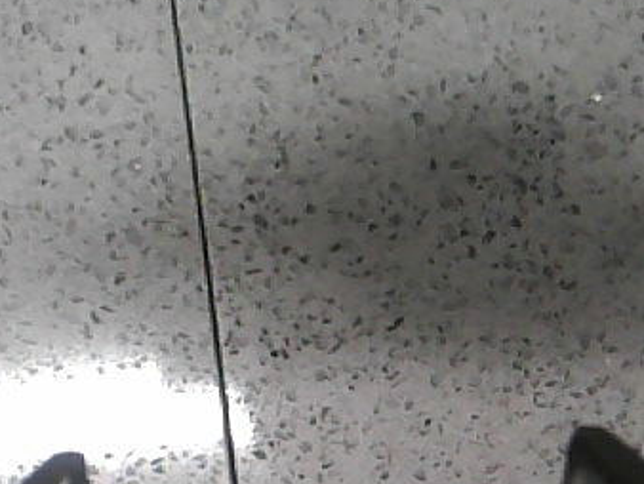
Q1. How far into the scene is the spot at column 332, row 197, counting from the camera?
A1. 0.220 m

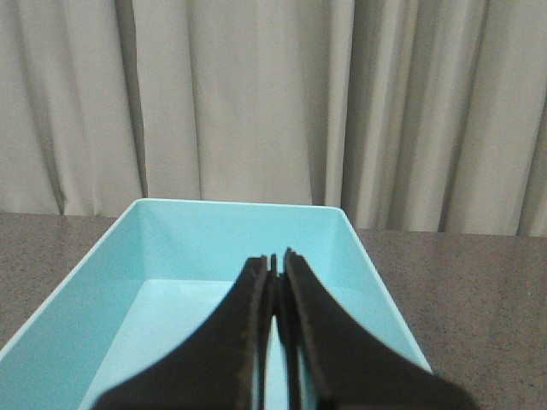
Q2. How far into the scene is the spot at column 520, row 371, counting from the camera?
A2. 0.395 m

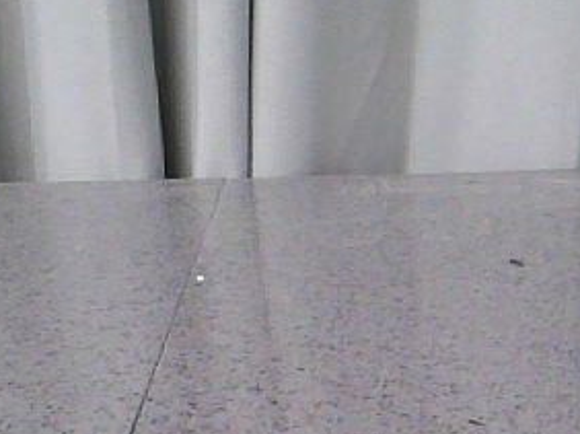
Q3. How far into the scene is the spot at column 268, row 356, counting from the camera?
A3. 0.420 m

